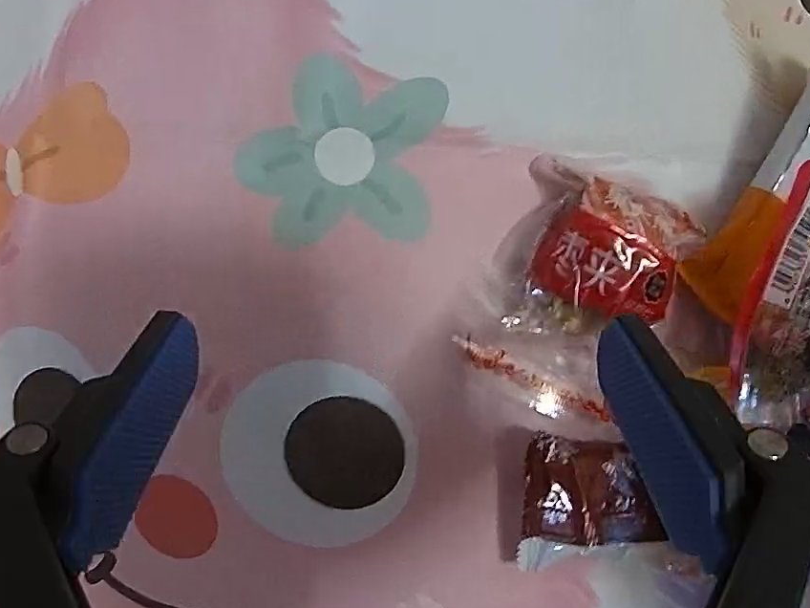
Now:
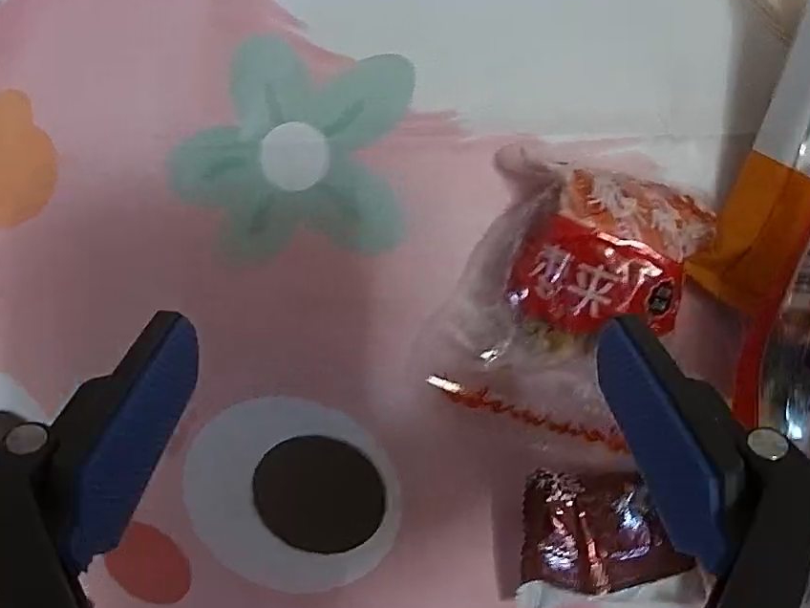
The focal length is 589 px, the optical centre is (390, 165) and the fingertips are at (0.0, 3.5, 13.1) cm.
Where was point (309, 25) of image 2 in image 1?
[362, 48]
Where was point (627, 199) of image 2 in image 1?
[635, 204]
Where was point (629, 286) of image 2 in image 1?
[631, 271]
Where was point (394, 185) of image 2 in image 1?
[426, 185]
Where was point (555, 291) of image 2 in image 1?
[571, 269]
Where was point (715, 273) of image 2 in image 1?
[704, 284]
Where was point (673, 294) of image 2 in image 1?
[666, 285]
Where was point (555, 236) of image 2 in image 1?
[575, 224]
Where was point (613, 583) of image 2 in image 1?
[602, 536]
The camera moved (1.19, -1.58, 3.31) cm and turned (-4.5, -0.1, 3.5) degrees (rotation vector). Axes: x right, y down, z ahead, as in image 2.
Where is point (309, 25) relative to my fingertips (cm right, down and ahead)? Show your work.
Match in image 1: (362, 48)
Lens distortion: small
Corrected for the turn = (362, 48) rotated by (4.5, 0.1, -3.5) degrees = (354, 1)
Shift in x = 354 − 309 = 45 px
Pixels from centre = 354 − 390 = -36 px
Depth = (focal length × move right − pixels from centre × move ahead) ÷ shift = (589 × 1.19 − (-36) × 3.31) ÷ 45 = (700.91 − (-119.16)) ÷ 45 = 820.07 ÷ 45 = 18.2 cm
Right of the camera = (x − centre x) × depth ÷ focal length = (309 − 390) × 18.2 ÷ 589 = -2.5 cm
Down from the camera = (y − centre y) × depth ÷ focal length = (25 − 165) × 18.2 ÷ 589 = -4.3 cm
Offset = (right, down, depth) − fingertips = (-2.5, -4.3, 18.2) − (0.0, 3.5, 13.1) = (-2.5, -7.8, 5.1) cm
Between the fingers? no
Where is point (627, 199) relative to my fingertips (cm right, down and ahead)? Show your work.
Match in image 1: (635, 204)
Lens distortion: small
Corrected for the turn = (635, 204) rotated by (4.5, 0.1, -3.5) degrees = (636, 143)
Shift in y = 143 − 199 = -56 px
Pixels from centre = 143 − 165 = -22 px
Depth = (focal length × move down − pixels from centre × move ahead) ÷ shift = (589 × (-1.58) − (-22) × 3.31) ÷ (-56) = (-930.62 − (-72.82)) ÷ (-56) = -857.8 ÷ (-56) = 15.3 cm
Right of the camera ≈ 6.5 cm
Down from the camera ≈ 0.9 cm
Offset = (right, down, depth) − fingertips = (6.5, 0.9, 15.3) − (0.0, 3.5, 13.1) = (6.5, -2.6, 2.2) cm
Between the fingers? no
